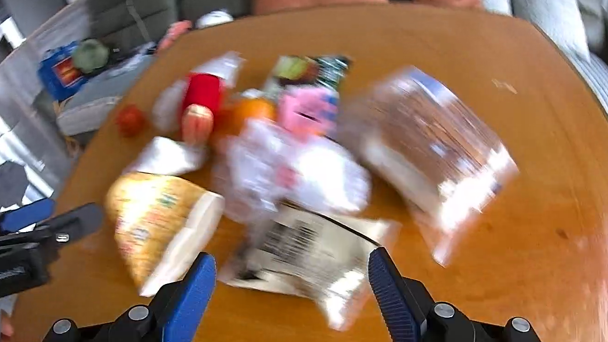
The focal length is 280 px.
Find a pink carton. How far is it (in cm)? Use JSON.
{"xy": [305, 108], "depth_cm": 20.1}
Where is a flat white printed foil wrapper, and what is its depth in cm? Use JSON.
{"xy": [310, 256], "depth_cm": 16.6}
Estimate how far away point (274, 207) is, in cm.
18.7
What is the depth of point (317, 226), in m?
0.18
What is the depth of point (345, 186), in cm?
18.1
